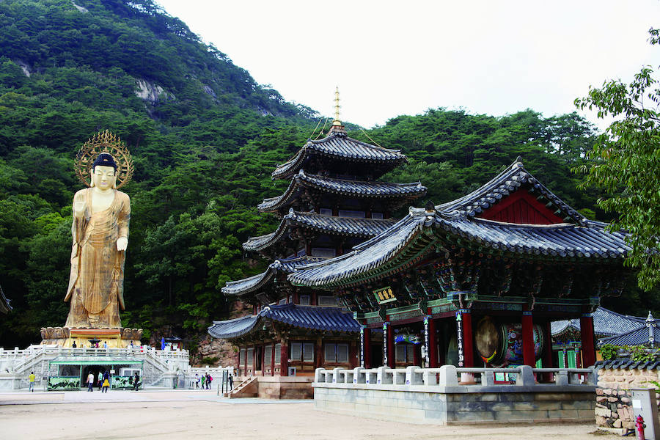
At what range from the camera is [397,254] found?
14469 millimetres

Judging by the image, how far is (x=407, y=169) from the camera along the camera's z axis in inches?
2163

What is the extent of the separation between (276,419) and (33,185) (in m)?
54.3

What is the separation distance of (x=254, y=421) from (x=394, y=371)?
4201 millimetres

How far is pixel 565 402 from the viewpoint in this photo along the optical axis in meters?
14.0

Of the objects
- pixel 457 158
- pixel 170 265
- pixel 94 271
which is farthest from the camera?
pixel 457 158

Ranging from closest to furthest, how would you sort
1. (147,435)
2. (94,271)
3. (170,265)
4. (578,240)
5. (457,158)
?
(147,435), (578,240), (94,271), (170,265), (457,158)

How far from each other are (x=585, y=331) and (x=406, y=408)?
558 cm

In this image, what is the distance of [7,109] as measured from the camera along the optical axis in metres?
70.2

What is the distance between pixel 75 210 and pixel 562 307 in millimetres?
34193

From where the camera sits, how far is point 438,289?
15031 millimetres

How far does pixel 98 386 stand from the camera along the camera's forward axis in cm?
3519

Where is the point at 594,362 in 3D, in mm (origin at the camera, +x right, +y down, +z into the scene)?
(7143, 3854, 15312)

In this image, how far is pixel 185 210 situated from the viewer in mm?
56688

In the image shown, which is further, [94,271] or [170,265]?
[170,265]

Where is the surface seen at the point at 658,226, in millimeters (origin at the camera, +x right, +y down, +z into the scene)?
(5962, 126, 10273)

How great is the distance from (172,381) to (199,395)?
22.6 feet

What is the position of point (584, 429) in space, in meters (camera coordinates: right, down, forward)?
(5.65, 4.65, 12.59)

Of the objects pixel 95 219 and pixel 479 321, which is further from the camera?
pixel 95 219

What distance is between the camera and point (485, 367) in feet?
50.3

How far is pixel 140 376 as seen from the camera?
3497cm

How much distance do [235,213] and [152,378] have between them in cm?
2087

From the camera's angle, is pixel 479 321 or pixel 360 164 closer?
pixel 479 321
